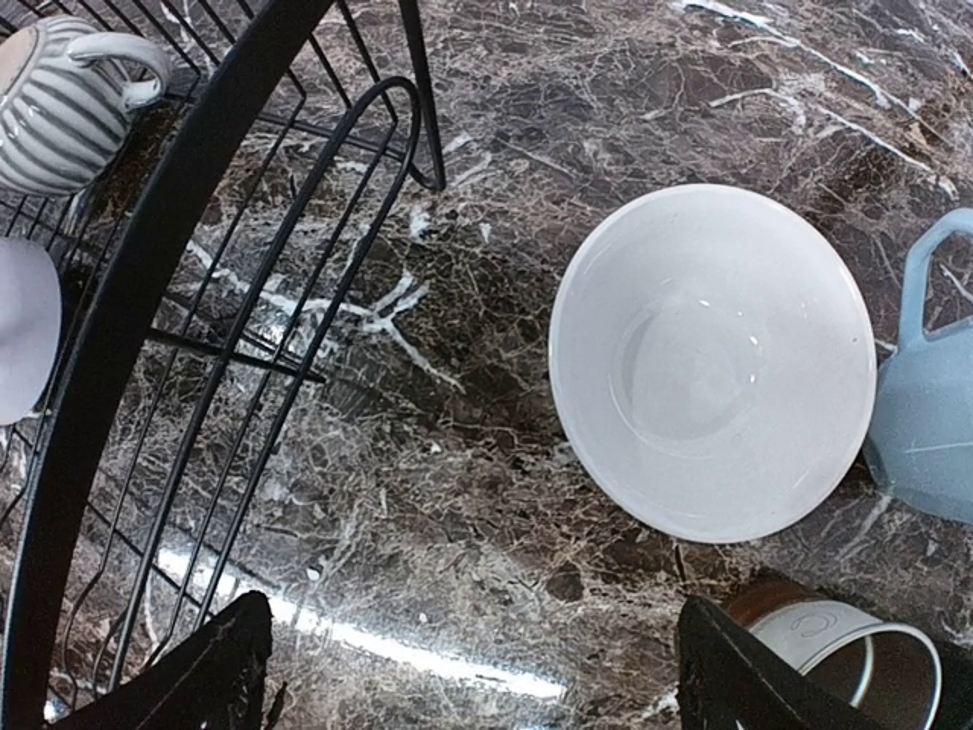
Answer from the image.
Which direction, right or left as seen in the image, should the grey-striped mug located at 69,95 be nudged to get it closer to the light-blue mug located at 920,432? right
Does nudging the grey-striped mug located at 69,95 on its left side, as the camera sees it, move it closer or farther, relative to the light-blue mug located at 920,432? closer
